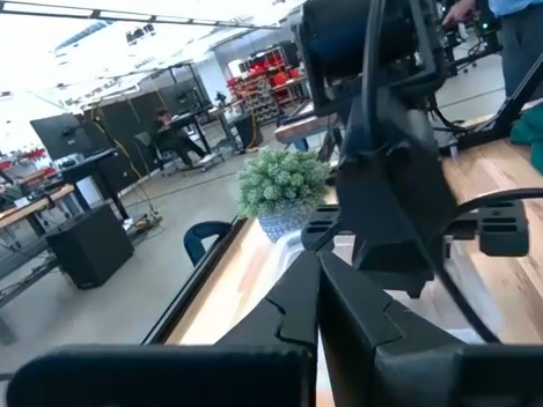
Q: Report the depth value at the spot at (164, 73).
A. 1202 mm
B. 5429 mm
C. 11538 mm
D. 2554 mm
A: B. 5429 mm
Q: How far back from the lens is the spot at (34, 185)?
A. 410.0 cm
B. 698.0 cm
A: A. 410.0 cm
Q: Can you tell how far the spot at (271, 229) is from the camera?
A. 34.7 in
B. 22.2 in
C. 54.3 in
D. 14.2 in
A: B. 22.2 in
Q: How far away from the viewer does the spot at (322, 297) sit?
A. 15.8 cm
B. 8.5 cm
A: B. 8.5 cm
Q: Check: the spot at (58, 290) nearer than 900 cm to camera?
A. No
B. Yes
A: B. Yes
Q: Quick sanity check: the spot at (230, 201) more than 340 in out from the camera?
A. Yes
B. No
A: B. No
